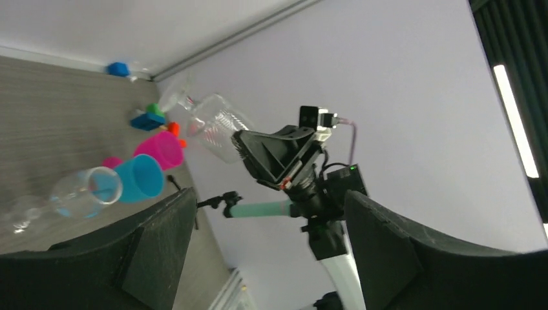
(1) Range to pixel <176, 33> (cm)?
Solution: approx. 73.5 cm
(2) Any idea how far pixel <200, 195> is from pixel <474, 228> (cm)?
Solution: approx. 85.3 cm
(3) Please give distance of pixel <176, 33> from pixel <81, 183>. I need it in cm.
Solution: approx. 49.3 cm
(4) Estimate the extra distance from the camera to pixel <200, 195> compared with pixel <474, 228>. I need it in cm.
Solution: approx. 18.7 cm
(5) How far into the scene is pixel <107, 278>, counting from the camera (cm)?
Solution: approx. 6.8 cm
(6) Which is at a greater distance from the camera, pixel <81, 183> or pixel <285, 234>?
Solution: pixel <285, 234>
